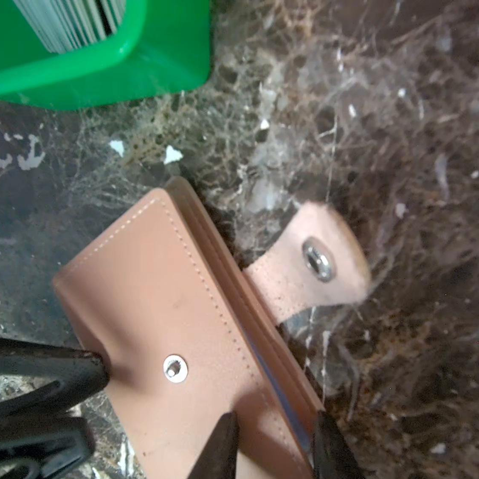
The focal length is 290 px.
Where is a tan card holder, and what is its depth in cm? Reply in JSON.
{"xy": [161, 303], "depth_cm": 9.8}
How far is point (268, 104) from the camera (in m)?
0.093
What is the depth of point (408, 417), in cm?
9.0
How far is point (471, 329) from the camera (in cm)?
8.1
